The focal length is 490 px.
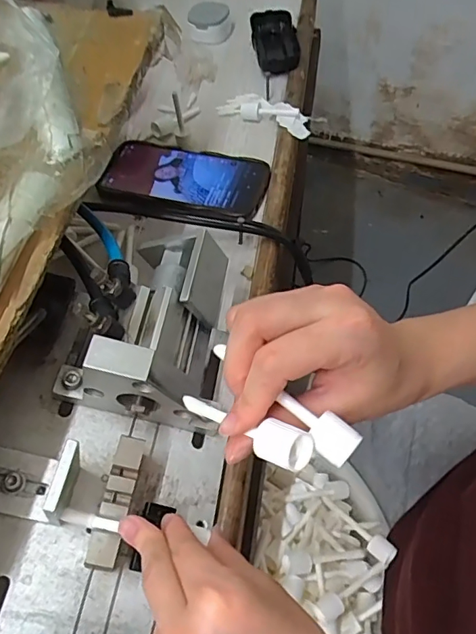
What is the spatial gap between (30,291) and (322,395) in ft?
0.56

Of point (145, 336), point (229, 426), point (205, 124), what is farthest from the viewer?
point (205, 124)

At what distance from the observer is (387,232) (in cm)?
150.0

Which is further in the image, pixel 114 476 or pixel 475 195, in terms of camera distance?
pixel 475 195

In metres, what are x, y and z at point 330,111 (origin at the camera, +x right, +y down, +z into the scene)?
(0.278, -0.620, 1.479)

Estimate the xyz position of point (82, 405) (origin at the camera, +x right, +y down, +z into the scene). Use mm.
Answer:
(-103, 59, 326)

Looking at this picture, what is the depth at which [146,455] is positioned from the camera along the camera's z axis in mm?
323

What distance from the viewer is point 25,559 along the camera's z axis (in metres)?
0.28

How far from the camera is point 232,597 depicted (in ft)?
0.62

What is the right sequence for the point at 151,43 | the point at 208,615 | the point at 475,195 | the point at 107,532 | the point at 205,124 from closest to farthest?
the point at 208,615 → the point at 107,532 → the point at 151,43 → the point at 205,124 → the point at 475,195

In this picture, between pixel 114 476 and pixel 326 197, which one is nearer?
pixel 114 476

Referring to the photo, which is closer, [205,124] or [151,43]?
[151,43]

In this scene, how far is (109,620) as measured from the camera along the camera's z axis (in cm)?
27.4

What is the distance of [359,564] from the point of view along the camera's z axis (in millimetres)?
447

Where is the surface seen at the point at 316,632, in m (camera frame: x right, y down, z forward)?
(0.034, 0.134, 0.209)

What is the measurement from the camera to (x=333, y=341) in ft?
0.70

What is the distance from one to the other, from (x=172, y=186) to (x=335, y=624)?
424 millimetres

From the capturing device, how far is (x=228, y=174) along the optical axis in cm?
49.7

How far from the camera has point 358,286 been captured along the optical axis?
1.38 meters

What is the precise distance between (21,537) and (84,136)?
252 mm

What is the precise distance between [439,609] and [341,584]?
168mm

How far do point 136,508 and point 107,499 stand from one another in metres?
0.04

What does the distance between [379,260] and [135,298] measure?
1278 millimetres
